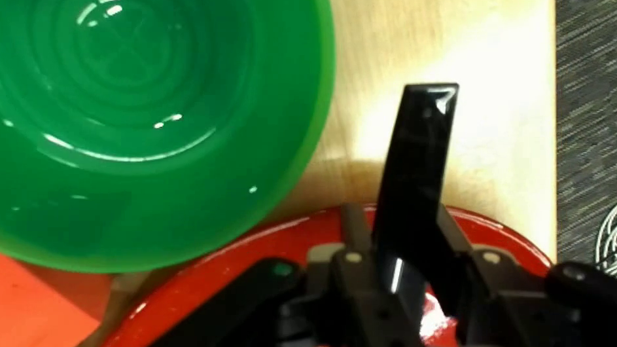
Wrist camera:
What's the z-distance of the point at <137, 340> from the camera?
The point at <137, 340> sits about 187 mm away.

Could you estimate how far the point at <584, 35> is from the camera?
Approximately 1362 mm.

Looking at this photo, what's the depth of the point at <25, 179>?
Its depth is about 146 mm.

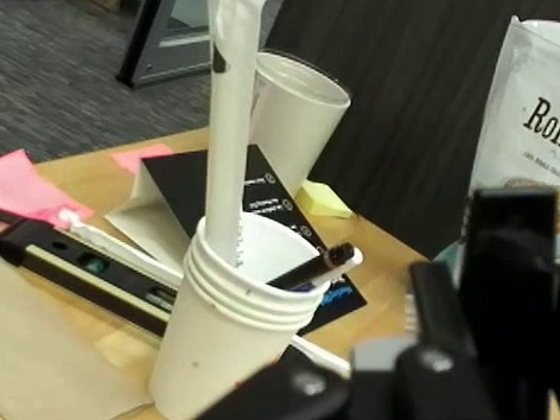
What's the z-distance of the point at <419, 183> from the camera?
The point at <419, 183> sits about 1150 mm away.

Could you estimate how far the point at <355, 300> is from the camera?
Approximately 727 mm.

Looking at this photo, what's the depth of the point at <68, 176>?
Its depth is about 725 mm.

